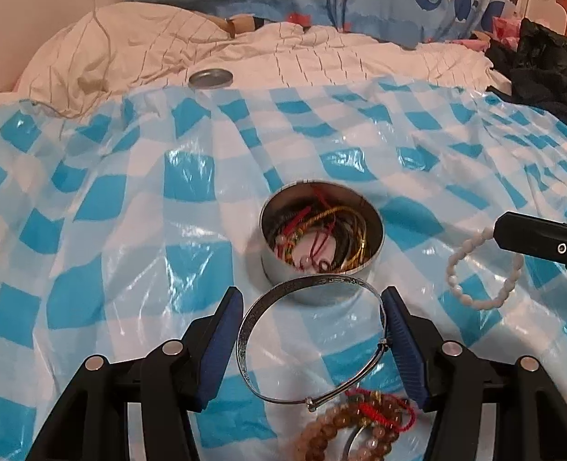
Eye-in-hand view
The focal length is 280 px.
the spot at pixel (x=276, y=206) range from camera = 0.24 m
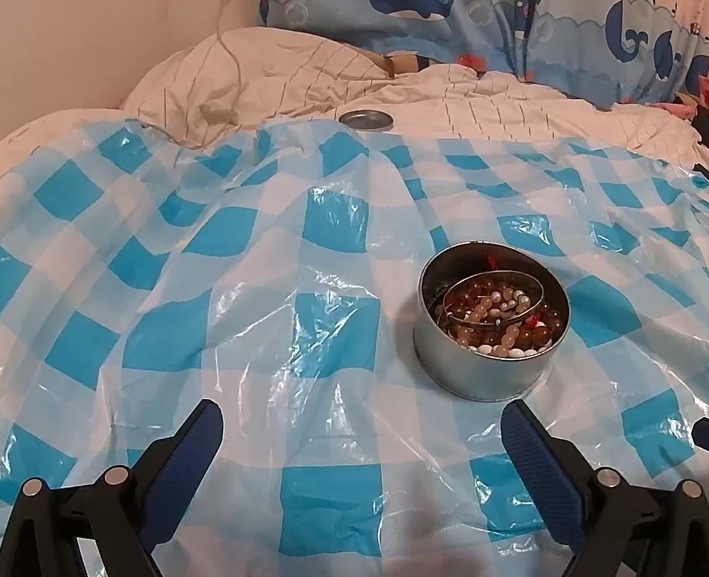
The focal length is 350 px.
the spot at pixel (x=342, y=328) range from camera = 0.22 m
